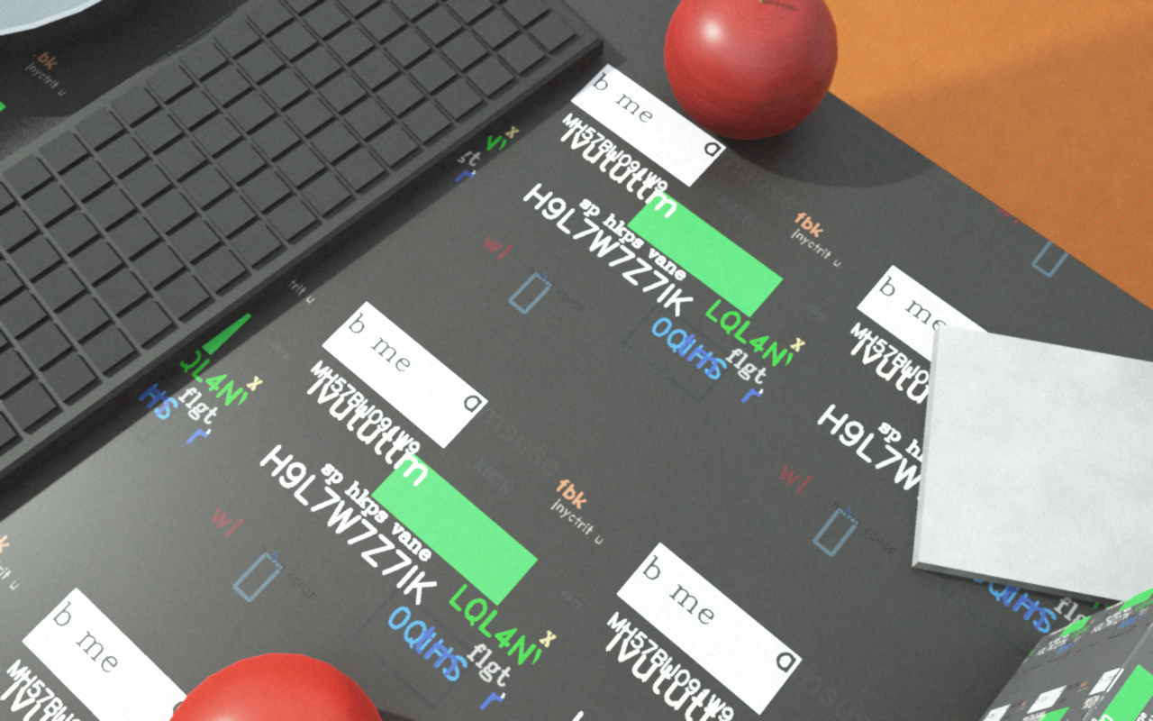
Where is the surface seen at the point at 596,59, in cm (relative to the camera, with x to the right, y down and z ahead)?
(1.0, -14.6, 58.3)

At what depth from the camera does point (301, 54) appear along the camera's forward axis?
1.849 ft

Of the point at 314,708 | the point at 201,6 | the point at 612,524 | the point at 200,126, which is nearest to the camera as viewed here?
the point at 314,708

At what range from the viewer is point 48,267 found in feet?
1.702

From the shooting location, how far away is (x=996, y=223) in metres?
0.550

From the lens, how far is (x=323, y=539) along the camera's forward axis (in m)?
0.492

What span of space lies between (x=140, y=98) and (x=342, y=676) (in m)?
0.289

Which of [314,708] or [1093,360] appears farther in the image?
[1093,360]

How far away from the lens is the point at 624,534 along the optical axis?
19.44 inches

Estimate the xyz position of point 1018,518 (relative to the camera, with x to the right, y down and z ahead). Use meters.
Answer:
(0.179, 0.064, 0.487)

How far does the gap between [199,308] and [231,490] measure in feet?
0.263

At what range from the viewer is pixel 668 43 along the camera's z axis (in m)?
0.533

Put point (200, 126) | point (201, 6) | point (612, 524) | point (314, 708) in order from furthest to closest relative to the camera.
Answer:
1. point (201, 6)
2. point (200, 126)
3. point (612, 524)
4. point (314, 708)

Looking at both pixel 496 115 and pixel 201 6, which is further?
pixel 201 6

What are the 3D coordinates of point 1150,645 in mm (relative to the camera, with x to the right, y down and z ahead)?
(170, 84, 355)

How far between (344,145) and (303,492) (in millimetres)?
158

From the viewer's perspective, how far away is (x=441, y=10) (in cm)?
57.2

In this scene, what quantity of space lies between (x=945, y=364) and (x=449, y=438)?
0.214 metres

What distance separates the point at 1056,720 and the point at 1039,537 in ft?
0.413

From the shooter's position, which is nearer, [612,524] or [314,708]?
[314,708]

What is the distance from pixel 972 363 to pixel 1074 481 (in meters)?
0.063

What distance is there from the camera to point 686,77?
1.716 ft

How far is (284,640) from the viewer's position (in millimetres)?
476
